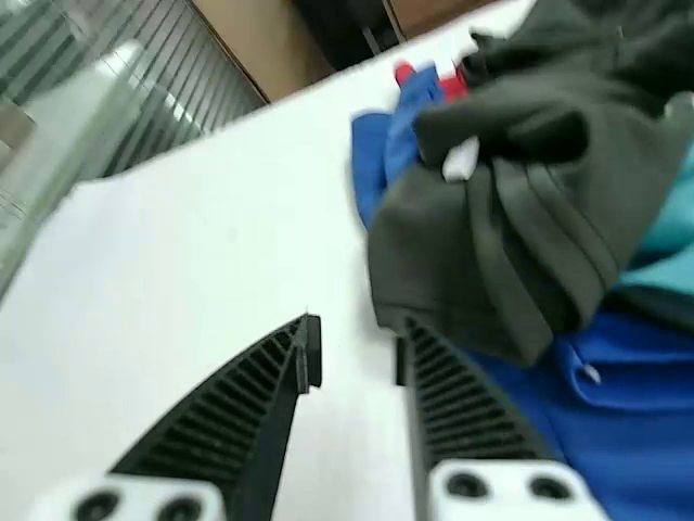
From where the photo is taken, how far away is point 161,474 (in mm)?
80

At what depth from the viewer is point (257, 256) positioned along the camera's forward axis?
1.173ft

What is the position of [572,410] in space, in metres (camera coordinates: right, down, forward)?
(0.090, 0.060, 0.196)

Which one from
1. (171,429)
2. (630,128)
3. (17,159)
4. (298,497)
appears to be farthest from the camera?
(17,159)

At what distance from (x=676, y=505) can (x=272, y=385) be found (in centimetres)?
15.0

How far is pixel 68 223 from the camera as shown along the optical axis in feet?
1.80

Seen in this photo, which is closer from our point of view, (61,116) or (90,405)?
(90,405)

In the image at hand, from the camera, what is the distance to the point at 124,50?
0.90 metres

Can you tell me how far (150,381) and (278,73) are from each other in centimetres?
122.6

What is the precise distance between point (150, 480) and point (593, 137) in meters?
0.16

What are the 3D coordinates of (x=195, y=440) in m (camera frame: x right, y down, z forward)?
(-0.027, 0.032, 0.087)

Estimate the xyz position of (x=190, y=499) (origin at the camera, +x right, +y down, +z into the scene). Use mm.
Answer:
(-23, 35, 72)

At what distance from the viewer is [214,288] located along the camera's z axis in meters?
0.36

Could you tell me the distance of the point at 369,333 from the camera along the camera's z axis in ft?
0.87

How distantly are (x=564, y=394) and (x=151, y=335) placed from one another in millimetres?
274

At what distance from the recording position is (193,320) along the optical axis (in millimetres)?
342

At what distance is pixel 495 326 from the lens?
0.20m

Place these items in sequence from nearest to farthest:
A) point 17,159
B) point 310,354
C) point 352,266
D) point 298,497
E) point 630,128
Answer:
point 310,354 → point 630,128 → point 298,497 → point 352,266 → point 17,159

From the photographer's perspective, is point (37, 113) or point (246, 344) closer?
point (246, 344)

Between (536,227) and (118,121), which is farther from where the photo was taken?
(118,121)

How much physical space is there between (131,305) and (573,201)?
0.34 meters

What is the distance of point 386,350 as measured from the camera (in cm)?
25.4

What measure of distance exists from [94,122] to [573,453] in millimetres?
826
